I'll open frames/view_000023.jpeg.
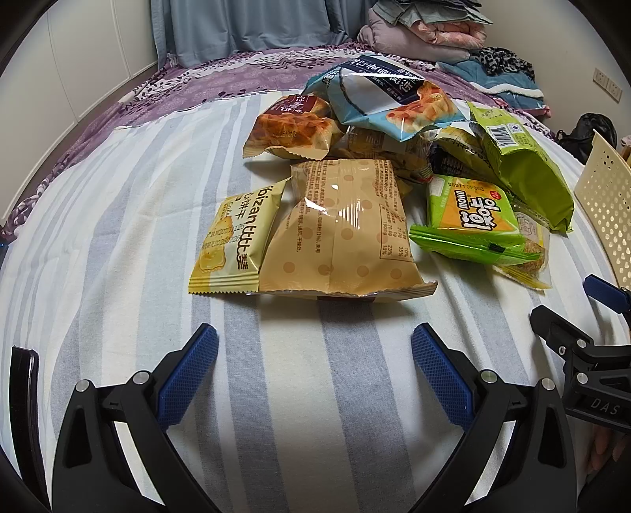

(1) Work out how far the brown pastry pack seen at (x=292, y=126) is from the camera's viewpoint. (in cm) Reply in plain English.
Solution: The depth is 13.9 cm.
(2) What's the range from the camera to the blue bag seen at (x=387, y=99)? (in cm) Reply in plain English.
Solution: Close to 12.7 cm.
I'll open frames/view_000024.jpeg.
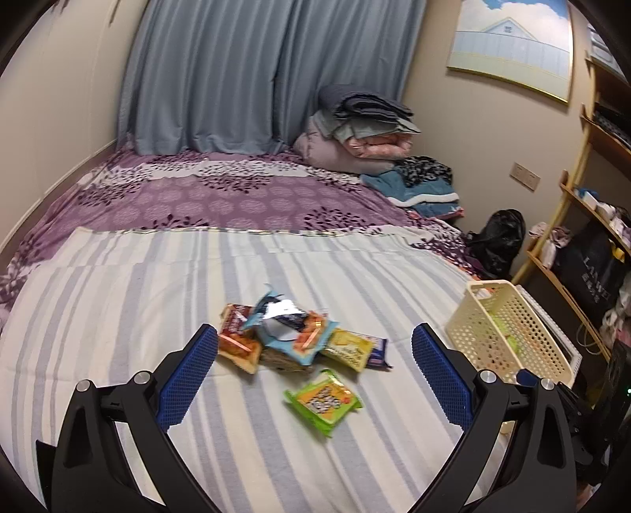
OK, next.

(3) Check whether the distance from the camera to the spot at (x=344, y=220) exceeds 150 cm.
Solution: no
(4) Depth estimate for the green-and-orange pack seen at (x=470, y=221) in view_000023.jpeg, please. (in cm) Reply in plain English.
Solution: Looks like 11.0 cm.
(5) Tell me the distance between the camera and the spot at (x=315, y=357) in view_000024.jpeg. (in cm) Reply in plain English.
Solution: About 32.1 cm.
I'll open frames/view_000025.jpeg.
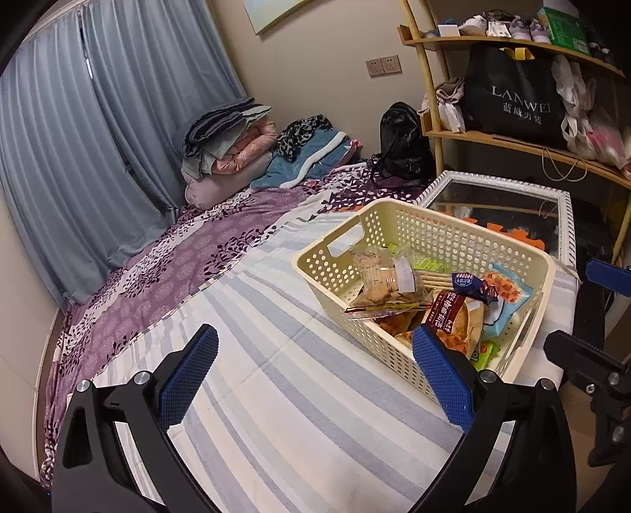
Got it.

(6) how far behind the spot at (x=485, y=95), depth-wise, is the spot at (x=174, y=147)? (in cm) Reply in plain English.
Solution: That's about 86.3 cm.
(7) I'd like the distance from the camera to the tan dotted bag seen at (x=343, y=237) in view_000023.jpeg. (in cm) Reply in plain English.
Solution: Depth: 10.0 cm.
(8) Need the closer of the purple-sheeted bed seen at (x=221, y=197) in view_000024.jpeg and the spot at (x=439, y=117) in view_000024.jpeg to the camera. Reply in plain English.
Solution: The purple-sheeted bed seen at (x=221, y=197) in view_000024.jpeg is closer to the camera.
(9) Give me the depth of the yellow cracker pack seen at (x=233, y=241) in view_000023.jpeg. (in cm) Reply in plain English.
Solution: About 11.7 cm from the camera.
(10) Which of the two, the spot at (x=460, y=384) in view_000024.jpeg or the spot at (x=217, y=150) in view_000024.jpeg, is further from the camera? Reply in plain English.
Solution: The spot at (x=217, y=150) in view_000024.jpeg is the more distant one.
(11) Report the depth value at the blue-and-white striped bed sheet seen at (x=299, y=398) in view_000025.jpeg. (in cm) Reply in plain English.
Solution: Depth: 26.9 cm.
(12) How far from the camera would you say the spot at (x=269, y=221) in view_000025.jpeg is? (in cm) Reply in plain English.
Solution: Roughly 93.7 cm.
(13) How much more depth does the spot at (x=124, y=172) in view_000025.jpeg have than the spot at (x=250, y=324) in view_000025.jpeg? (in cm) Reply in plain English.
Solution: Something like 60.8 cm.
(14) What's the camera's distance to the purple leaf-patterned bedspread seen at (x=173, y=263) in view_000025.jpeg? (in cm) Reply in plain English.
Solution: Roughly 91.9 cm.
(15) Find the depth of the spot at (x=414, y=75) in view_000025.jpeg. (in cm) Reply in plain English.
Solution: It's 73.4 cm away.
